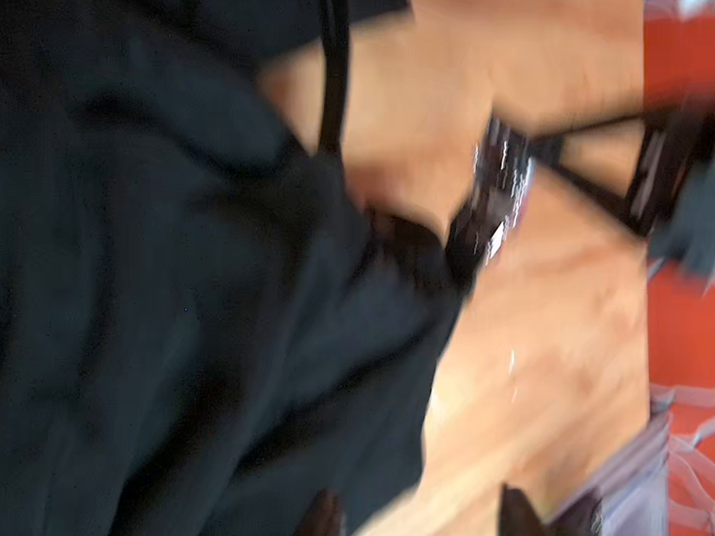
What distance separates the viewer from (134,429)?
0.177 metres

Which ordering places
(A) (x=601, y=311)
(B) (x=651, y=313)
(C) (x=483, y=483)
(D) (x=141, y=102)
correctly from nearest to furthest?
1. (D) (x=141, y=102)
2. (C) (x=483, y=483)
3. (A) (x=601, y=311)
4. (B) (x=651, y=313)

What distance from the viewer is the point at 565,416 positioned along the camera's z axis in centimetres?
52.8

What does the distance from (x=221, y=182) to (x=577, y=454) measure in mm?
542

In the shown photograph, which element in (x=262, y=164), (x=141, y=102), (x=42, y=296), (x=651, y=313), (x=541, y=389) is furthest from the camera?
(x=651, y=313)

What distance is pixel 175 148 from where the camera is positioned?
18.1 centimetres

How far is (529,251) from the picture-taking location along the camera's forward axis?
461 millimetres

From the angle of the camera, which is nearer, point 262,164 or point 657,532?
point 262,164

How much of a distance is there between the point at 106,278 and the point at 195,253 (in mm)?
30

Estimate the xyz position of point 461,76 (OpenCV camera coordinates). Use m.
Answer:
(0.092, -0.156, 0.390)

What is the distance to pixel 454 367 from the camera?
414 mm

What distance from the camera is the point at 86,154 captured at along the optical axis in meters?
0.162

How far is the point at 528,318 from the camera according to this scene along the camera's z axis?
0.471 m

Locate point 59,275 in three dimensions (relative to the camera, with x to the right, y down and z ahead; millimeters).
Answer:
(-92, 2, 157)

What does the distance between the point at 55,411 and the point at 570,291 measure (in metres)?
0.489

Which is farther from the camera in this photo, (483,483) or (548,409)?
(548,409)

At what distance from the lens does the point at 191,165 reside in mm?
184

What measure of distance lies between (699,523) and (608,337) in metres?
0.360

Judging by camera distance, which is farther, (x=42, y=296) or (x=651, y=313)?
(x=651, y=313)

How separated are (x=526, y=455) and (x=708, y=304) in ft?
1.207

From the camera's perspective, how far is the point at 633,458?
631 mm

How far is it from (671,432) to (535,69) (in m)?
0.581

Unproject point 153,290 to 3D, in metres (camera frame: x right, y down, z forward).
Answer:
(-0.071, 0.007, 0.174)
